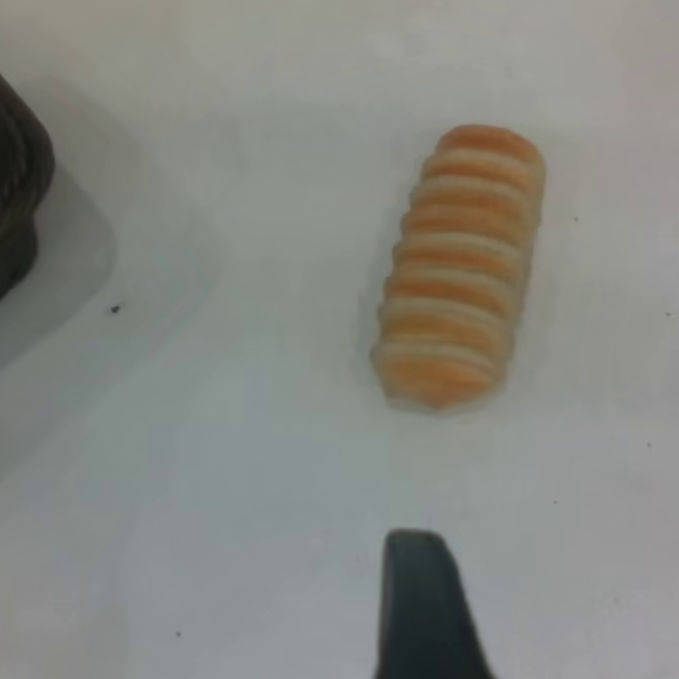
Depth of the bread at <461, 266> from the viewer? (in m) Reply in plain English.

The z-distance from the camera to the bread at <461, 266> is 0.421 metres.

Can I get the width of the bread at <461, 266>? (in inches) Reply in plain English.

Side to side, the width of the bread at <461, 266> is about 2.6 inches.

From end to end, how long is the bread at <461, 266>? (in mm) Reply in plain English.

The actual length of the bread at <461, 266> is close to 144 millimetres.

